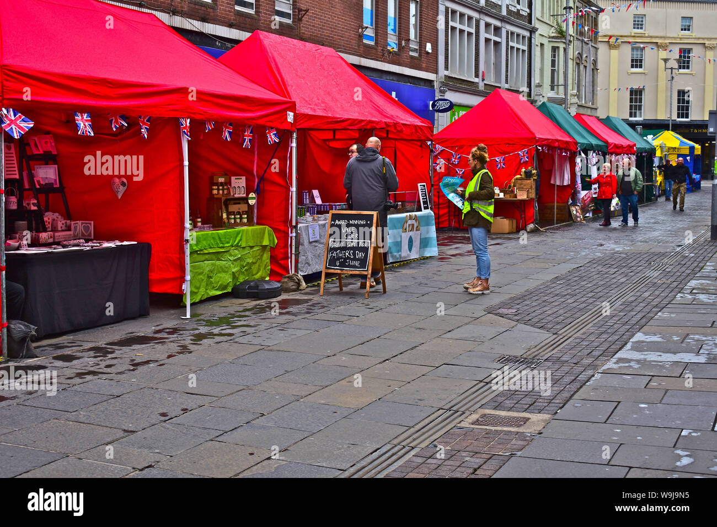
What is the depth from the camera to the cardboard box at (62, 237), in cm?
976.2
